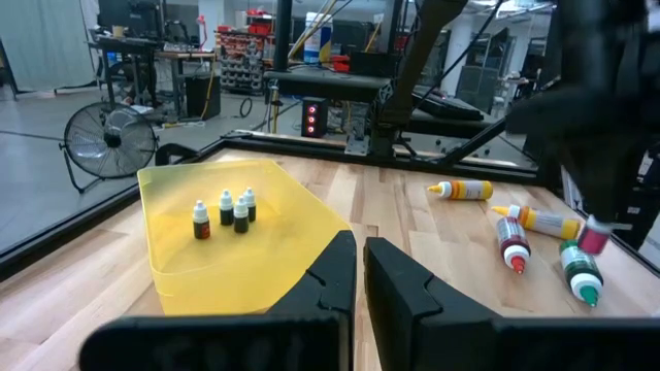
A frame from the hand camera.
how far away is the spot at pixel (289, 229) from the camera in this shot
approx. 54.2 centimetres
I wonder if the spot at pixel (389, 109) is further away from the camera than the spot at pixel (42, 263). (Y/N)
Y
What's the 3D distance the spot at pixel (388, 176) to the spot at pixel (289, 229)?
approx. 34.0 centimetres
